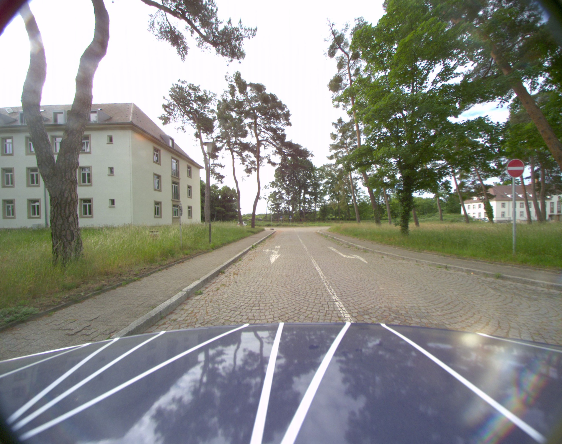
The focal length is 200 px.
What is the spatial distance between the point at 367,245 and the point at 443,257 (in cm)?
442

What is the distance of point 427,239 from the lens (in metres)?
9.51

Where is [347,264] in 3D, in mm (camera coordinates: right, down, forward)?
(2395, 1482, 7233)

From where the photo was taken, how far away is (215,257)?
8679 millimetres

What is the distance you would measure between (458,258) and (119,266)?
11.2 metres

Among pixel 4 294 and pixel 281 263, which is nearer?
pixel 4 294

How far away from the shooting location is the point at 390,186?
13.2 metres

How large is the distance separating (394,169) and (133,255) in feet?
50.5

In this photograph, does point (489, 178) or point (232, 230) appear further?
point (232, 230)

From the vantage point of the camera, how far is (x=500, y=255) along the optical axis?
6672mm

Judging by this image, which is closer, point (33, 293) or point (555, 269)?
point (33, 293)

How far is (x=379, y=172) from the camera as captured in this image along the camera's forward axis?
14.6m

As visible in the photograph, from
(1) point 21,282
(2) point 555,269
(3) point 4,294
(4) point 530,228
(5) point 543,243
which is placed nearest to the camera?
(3) point 4,294

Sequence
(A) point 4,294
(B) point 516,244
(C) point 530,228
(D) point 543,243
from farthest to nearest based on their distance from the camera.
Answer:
(C) point 530,228
(B) point 516,244
(D) point 543,243
(A) point 4,294

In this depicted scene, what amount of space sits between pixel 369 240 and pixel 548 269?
8.01 meters

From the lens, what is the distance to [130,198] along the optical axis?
2150cm

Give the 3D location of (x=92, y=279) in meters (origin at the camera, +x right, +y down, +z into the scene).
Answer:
(-4.40, 1.29, 4.58)

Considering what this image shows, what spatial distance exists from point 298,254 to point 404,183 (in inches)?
294

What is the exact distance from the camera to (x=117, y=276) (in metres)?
5.09

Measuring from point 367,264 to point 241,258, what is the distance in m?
5.19

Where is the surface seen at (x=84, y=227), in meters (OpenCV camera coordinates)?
(-21.80, 0.32, 21.82)

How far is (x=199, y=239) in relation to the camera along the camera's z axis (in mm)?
10285

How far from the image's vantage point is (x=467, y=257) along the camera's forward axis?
7.24 meters
